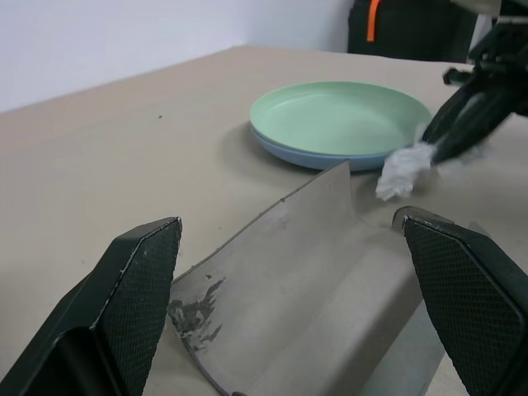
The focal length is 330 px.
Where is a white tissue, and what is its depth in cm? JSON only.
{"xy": [406, 162], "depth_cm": 23.8}
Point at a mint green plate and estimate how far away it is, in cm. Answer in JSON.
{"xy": [349, 120], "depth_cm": 38.6}
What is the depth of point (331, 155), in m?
0.277
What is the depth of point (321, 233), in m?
0.223
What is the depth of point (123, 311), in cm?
6.5
